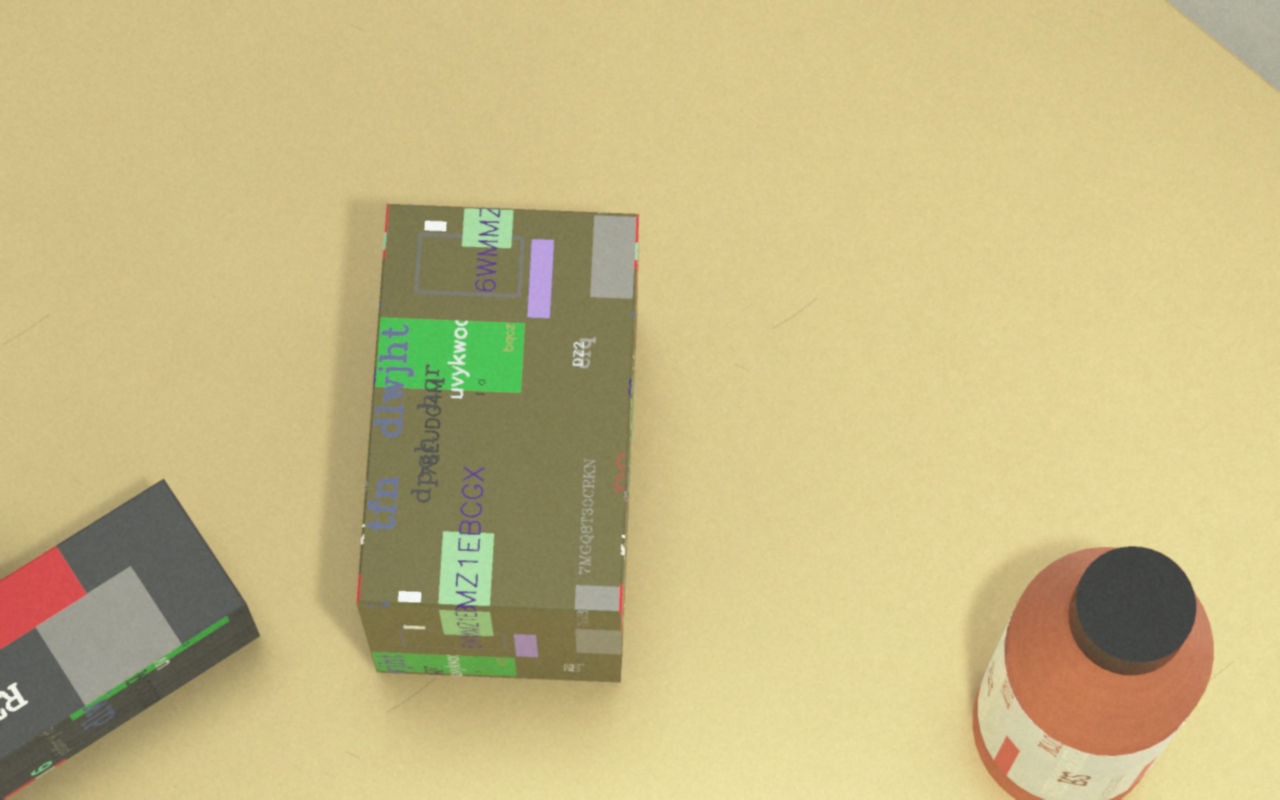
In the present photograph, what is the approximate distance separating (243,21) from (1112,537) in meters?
0.31

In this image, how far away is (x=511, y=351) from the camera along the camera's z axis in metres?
0.82

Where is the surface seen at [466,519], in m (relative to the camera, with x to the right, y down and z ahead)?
(-0.047, 0.032, 0.802)

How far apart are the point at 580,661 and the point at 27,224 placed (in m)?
0.22

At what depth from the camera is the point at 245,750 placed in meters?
0.85

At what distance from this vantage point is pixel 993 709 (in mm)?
816

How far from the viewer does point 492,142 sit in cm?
92.0

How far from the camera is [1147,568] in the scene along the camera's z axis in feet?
2.44

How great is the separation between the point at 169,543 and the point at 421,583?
8.6 centimetres

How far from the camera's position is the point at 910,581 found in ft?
2.87

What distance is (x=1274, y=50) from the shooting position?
3.417 ft

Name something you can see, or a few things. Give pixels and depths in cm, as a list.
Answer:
- box [500,443]: 80.9 cm

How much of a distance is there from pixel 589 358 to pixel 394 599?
86 millimetres

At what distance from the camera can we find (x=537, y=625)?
0.81 meters

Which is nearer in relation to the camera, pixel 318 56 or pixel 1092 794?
pixel 1092 794

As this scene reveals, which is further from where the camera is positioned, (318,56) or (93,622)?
(318,56)

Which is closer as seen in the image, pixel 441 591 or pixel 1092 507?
pixel 441 591

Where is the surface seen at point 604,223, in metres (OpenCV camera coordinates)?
(-0.010, -0.049, 0.831)
